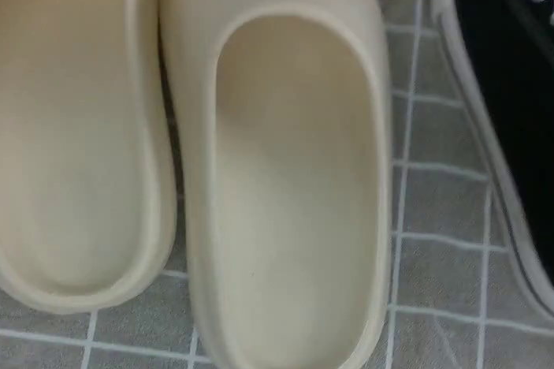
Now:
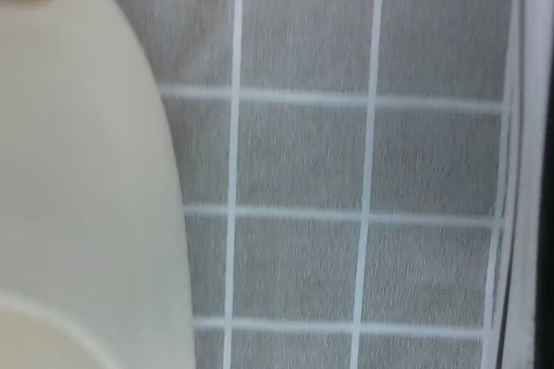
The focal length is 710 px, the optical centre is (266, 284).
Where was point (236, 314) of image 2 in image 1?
[410, 160]
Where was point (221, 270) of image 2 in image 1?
[403, 126]
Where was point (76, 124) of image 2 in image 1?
out of view
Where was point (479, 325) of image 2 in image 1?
out of view
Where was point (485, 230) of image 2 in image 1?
out of view
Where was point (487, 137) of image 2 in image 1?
out of view
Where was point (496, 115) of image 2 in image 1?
out of view
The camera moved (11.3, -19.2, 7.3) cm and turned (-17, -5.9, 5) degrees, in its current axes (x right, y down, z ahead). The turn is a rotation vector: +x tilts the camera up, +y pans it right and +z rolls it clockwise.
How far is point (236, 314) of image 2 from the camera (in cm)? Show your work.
Same point in image 1: (410, 160)
Lens distortion: small
Without the rotation = (410, 160) rotated by (17, 5.9, -5) degrees = (486, -101)
Disparity in y = -101 - 314 = -415 px
Pixels from centre = -101 - 284 = -385 px
Depth = (focal length × move down - pixels from centre × move ahead) / disparity = (710 × (-19.2) - (-385) × 7.3) / (-415) = (-13632 - (-2810.5)) / (-415) = -10821.5 / (-415) = 26.1 cm
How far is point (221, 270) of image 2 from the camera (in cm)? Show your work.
Same point in image 1: (403, 126)
Lens distortion: small
Without the rotation = (403, 126) rotated by (17, 5.9, -5) degrees = (477, -144)
Disparity in y = -144 - 270 = -414 px
Pixels from centre = -144 - 284 = -428 px
Depth = (focal length × move down - pixels from centre × move ahead) / disparity = (710 × (-19.2) - (-428) × 7.3) / (-414) = (-13632 - (-3124.4)) / (-414) = -10507.6 / (-414) = 25.4 cm
